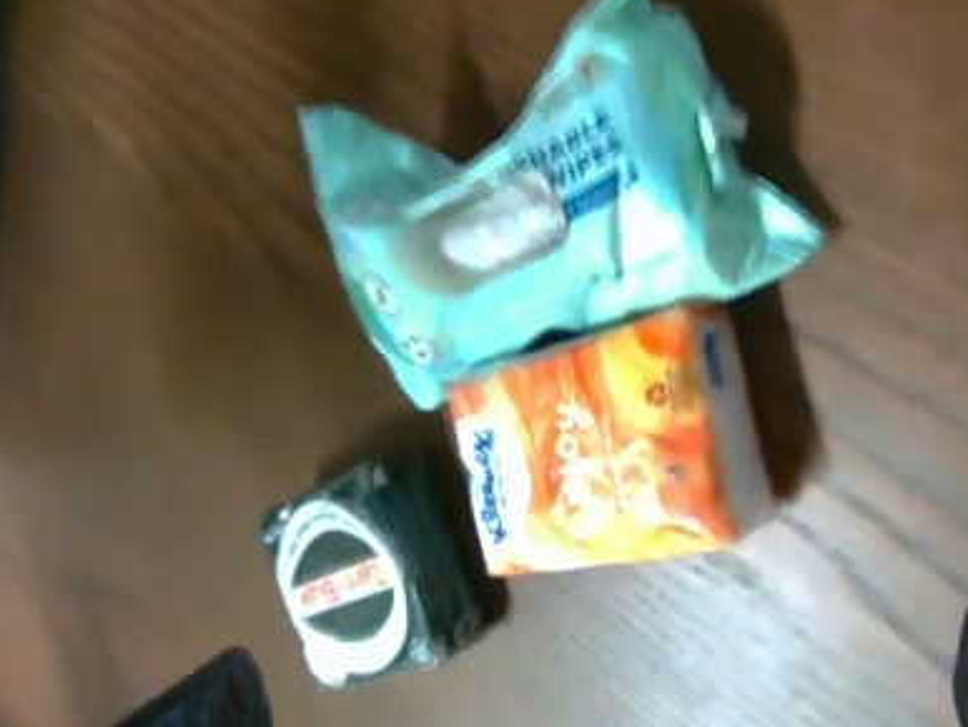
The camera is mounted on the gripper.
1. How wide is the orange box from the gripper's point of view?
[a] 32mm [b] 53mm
[b]
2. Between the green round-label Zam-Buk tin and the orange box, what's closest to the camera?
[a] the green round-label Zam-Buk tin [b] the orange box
[b]
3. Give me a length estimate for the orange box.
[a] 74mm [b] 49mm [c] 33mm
[a]
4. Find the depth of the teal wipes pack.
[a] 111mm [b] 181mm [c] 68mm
[b]
